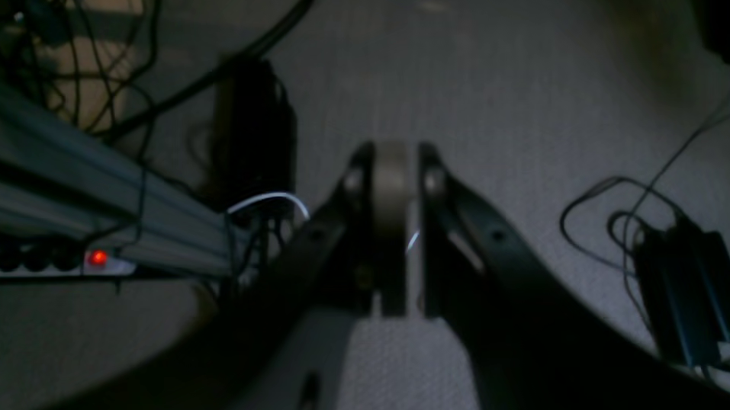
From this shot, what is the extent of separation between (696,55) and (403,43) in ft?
2.244

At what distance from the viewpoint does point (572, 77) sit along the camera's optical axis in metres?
0.872

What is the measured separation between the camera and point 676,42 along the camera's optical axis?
0.896m

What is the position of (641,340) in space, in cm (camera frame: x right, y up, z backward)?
(53.5, -26.3, -75.6)

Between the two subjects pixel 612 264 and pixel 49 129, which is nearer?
pixel 49 129

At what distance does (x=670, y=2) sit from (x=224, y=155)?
3.510 ft

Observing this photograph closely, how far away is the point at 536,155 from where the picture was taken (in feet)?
2.738

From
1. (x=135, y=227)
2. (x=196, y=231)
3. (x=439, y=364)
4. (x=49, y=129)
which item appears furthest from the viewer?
(x=439, y=364)

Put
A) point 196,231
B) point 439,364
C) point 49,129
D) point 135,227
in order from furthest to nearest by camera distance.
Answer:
1. point 439,364
2. point 196,231
3. point 135,227
4. point 49,129

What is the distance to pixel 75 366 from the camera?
0.758 metres

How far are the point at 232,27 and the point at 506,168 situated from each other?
2.081 ft

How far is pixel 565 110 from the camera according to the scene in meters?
0.856

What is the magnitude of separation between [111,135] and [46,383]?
0.443 m

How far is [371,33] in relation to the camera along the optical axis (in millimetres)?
891

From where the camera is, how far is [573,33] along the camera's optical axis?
89.7cm

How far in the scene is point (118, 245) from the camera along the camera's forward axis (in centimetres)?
36.3

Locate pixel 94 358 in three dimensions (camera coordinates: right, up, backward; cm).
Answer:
(-45.7, -26.2, -76.0)

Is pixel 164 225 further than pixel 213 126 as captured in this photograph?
No

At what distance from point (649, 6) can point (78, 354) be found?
1372 mm

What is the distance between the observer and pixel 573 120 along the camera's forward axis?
0.852m

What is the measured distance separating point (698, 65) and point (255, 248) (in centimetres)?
104.3

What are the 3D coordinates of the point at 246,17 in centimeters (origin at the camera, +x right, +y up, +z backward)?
(-24.4, 38.9, -89.8)

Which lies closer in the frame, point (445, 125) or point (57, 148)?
point (57, 148)
